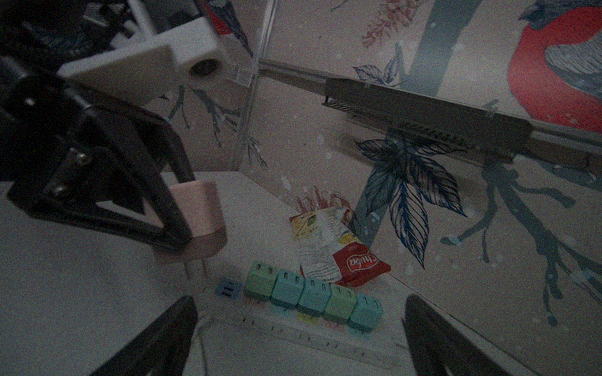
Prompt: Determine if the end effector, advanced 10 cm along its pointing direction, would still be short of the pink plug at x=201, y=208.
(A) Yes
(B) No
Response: B

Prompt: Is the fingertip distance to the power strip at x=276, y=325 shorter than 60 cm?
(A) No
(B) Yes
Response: B

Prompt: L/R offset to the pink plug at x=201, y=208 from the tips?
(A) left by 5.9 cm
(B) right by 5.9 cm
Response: A

